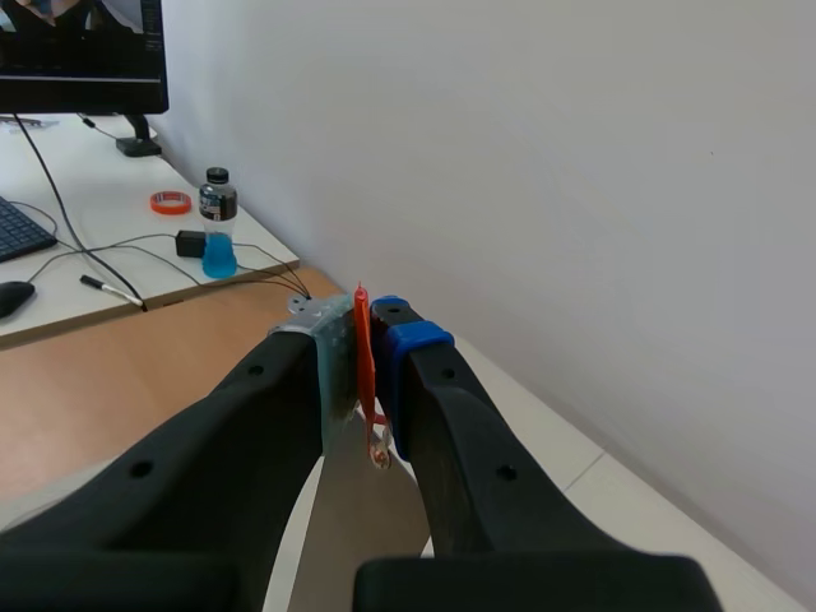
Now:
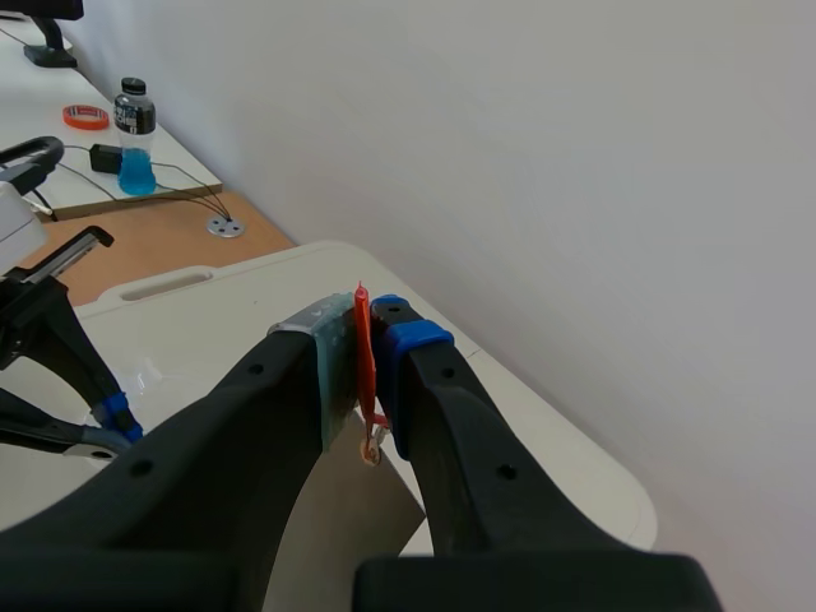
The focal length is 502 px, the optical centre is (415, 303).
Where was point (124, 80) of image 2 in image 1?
[209, 171]
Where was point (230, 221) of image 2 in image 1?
[309, 299]
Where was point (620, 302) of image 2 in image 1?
[765, 393]
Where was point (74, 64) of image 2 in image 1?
[159, 151]
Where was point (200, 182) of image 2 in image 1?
[278, 260]
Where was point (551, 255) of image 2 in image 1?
[674, 338]
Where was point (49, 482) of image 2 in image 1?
out of view
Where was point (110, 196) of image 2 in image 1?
[195, 282]
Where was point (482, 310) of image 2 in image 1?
[590, 394]
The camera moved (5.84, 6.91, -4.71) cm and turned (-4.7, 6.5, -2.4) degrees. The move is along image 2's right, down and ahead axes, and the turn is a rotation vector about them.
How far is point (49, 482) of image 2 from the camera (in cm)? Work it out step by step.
Same point in image 1: out of view, so can't triangulate
Depth ≈ 37.4 cm
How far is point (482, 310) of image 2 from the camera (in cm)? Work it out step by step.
Same point in image 1: (590, 394)
Lens distortion: small
Without the rotation = (590, 394) rotated by (4.7, -6.5, 2.4) degrees = (524, 356)
Disparity in y = 356 − 310 = 46 px
Pixels from centre = 356 − 303 = 53 px
Depth = (focal length × move down − pixels from centre × move ahead) ÷ disparity = (502 × 6.91 − 53 × (-4.71)) ÷ 46 = (3468.82 − (-249.63)) ÷ 46 = 3718.45 ÷ 46 = 80.8 cm
